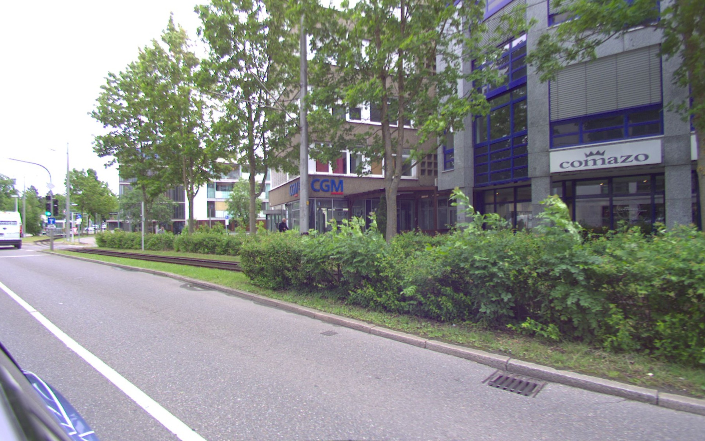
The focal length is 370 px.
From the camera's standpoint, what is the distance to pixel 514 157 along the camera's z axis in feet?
48.7

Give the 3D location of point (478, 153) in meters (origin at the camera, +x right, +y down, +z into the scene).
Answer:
(5.99, -2.93, 16.72)

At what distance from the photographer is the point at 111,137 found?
83.1 feet

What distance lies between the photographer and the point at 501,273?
15.3 ft

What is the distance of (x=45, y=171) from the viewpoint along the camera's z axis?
79.9 feet

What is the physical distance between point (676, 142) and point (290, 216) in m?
20.6

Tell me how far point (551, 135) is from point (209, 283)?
12461 millimetres

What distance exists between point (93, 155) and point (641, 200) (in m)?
30.1

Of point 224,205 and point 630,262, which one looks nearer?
point 630,262

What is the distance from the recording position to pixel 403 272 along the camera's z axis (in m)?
5.79

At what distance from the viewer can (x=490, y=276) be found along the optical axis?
4.70 meters

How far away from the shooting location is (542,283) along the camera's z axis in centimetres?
450

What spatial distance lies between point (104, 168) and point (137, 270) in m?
18.8

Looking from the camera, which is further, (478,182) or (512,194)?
(512,194)

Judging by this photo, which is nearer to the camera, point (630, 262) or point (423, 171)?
point (630, 262)

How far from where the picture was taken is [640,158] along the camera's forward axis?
1131 centimetres

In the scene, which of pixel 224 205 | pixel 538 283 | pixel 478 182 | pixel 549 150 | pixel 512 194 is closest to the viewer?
pixel 538 283

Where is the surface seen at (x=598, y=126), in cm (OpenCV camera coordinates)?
(847, -304, 1234)

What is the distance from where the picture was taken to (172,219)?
5658cm

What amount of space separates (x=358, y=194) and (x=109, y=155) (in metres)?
17.8

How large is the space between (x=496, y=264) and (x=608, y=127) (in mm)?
10567

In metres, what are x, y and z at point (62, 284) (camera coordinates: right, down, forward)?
(-8.21, 1.82, 10.56)

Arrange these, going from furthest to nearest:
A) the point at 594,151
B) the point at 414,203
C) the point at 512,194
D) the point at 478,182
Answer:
1. the point at 414,203
2. the point at 512,194
3. the point at 478,182
4. the point at 594,151
